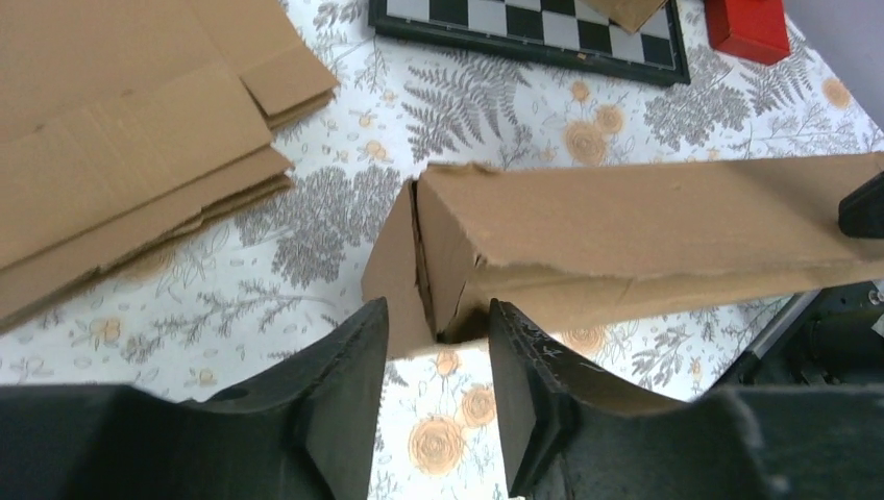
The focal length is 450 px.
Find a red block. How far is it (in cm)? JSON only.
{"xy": [744, 21], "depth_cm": 47.9}
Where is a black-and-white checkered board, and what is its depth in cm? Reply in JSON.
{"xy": [550, 31], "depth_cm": 40.9}
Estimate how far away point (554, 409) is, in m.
0.07
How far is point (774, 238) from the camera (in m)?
0.17
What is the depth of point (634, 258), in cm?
14.7
